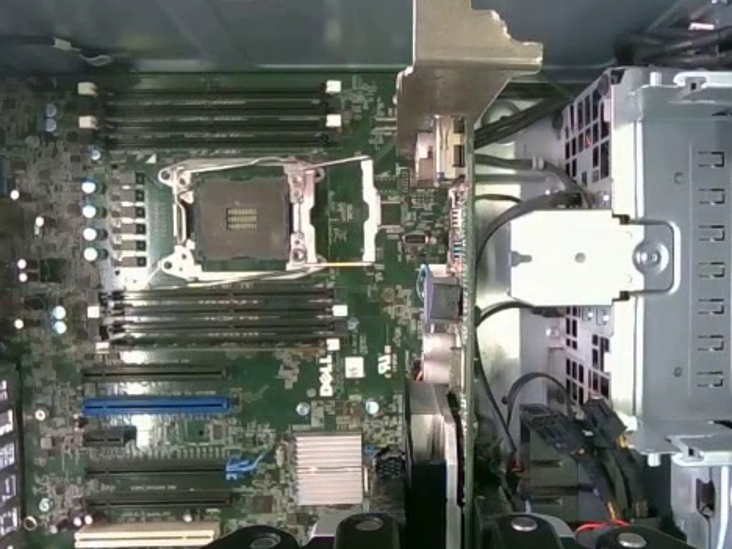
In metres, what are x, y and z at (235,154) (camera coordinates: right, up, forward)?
(-0.081, 0.075, 0.392)

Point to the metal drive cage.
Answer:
(693, 222)

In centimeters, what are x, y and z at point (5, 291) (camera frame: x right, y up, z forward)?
(-22.1, -1.1, 39.2)

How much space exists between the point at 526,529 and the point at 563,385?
0.313 meters

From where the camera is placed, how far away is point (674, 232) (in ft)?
0.998

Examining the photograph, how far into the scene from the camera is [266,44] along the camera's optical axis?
0.348m

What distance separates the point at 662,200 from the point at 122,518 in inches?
14.72

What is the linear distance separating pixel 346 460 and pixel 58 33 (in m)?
0.290

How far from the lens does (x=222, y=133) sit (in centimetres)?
39.2

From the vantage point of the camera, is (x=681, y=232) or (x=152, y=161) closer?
(x=681, y=232)

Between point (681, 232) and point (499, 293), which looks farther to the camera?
point (499, 293)

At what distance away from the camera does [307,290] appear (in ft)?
1.276

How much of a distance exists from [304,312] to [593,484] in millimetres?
196

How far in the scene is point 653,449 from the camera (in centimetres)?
26.9

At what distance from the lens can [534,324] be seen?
401 mm

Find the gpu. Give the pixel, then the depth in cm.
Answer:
(435, 438), 13.7 cm

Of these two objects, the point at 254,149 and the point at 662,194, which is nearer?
the point at 662,194

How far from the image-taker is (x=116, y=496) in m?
0.398

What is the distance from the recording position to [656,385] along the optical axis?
0.306 meters

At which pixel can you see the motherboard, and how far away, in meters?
[226, 315], 0.392 meters
